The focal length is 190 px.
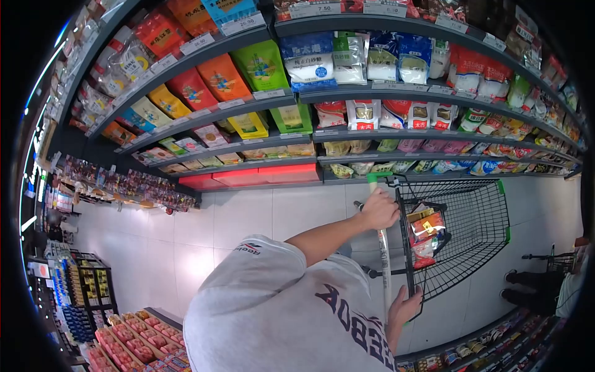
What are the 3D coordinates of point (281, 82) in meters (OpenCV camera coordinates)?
(-0.073, -0.352, 0.526)

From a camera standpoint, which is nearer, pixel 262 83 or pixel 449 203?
pixel 262 83

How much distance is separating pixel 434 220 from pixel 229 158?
1.240m

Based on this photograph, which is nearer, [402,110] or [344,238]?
[344,238]

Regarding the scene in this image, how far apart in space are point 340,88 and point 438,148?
0.820 meters

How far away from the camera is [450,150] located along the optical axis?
0.926 metres

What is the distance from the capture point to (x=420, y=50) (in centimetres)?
39.5

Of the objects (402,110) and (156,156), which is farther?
(156,156)

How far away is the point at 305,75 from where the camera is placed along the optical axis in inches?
19.37

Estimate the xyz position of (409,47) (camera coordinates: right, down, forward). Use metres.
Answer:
(0.329, -0.462, 0.393)

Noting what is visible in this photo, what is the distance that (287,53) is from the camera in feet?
1.494

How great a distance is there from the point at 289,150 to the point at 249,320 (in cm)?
98.4

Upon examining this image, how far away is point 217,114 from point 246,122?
0.156 m

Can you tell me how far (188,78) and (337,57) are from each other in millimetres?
481

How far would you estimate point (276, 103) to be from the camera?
23.36 inches

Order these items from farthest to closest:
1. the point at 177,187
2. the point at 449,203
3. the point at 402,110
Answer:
the point at 177,187
the point at 449,203
the point at 402,110

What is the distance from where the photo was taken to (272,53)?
420 millimetres

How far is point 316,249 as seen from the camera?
410mm

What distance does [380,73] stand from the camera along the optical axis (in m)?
0.481

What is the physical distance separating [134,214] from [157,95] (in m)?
2.382

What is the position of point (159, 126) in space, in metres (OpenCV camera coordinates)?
(-0.638, -0.298, 0.622)

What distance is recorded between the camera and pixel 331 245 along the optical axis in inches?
16.84

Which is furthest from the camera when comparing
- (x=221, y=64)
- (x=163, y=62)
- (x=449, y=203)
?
(x=449, y=203)
